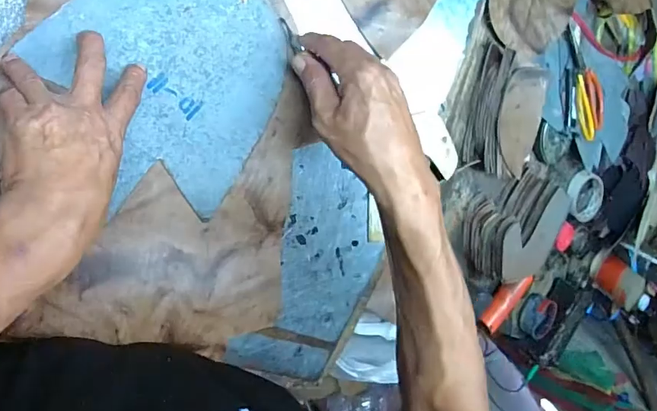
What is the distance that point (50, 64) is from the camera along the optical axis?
294 millimetres

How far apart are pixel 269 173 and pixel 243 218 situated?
0.153 feet

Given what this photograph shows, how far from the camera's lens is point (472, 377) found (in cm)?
34.8

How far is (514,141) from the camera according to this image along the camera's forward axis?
1.740ft

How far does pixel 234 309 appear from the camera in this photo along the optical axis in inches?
16.59

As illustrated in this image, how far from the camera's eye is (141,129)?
0.35 m

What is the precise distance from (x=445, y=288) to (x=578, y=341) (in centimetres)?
86.9

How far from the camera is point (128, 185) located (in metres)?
0.35

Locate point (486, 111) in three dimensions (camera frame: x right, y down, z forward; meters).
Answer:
(0.192, -0.114, 0.526)

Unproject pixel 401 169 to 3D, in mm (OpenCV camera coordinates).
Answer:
(52, -26, 324)

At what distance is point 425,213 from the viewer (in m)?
0.33

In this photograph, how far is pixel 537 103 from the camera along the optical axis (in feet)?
1.73

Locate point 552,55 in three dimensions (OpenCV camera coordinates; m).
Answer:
(0.334, -0.219, 0.592)

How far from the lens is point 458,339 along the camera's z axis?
345 mm
